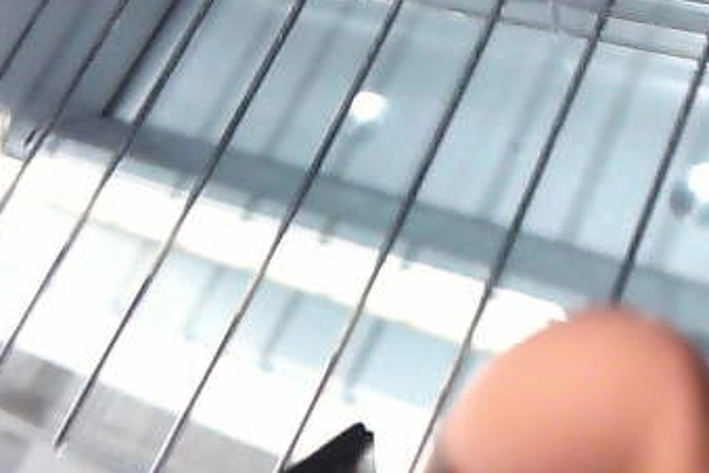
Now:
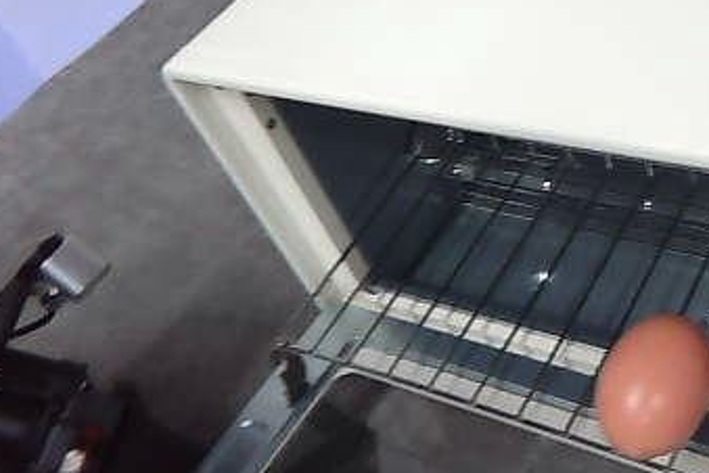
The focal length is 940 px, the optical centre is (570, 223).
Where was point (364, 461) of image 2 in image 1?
on the gripper
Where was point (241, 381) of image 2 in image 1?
out of view
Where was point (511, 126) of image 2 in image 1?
out of view
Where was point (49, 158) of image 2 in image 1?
out of view
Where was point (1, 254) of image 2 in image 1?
out of view
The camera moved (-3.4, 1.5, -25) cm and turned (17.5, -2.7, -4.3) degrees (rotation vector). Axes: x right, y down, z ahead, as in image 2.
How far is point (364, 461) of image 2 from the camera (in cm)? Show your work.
Match in image 1: it moves with the camera, so can't triangulate
Depth ≈ 11.4 cm
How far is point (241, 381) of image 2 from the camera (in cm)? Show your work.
Match in image 1: out of view, so can't triangulate
Depth ≈ 55.0 cm
